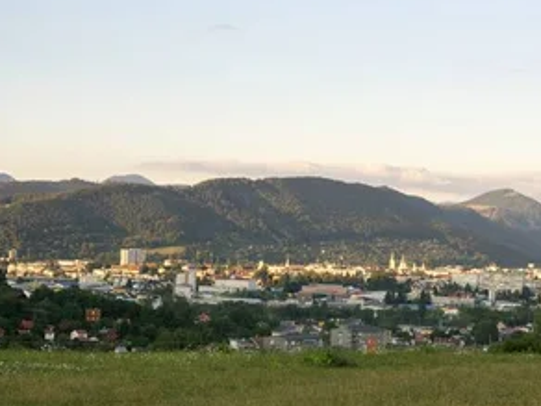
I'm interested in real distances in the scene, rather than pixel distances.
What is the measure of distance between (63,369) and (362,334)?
1046 inches

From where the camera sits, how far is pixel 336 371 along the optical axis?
21425 mm

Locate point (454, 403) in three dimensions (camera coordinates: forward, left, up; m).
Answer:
(15.71, -2.82, -3.07)

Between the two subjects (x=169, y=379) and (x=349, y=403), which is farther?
(x=169, y=379)

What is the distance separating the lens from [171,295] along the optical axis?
64.7 meters

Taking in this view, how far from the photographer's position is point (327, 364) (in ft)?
74.5

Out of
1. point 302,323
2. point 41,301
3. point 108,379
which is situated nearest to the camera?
point 108,379

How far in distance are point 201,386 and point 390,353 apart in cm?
878

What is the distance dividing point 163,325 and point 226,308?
16.1m

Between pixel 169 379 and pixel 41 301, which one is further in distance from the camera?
pixel 41 301

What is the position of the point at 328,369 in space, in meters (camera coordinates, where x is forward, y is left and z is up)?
(21.91, -1.24, -3.52)

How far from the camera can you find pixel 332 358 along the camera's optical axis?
22837mm

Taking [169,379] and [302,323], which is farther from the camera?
[302,323]

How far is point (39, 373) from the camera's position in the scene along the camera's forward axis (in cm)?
1990

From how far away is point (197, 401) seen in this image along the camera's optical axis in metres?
16.3

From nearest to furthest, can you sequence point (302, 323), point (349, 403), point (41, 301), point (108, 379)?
point (349, 403)
point (108, 379)
point (41, 301)
point (302, 323)

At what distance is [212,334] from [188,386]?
855 inches

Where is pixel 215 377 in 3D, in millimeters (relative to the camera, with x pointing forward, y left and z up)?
(19738, 1014, -3278)

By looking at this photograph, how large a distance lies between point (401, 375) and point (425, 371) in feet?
3.76

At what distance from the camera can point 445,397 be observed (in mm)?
16478

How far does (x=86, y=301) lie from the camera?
44074 mm

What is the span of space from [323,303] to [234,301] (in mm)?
10385

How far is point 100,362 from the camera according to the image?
22.4 m
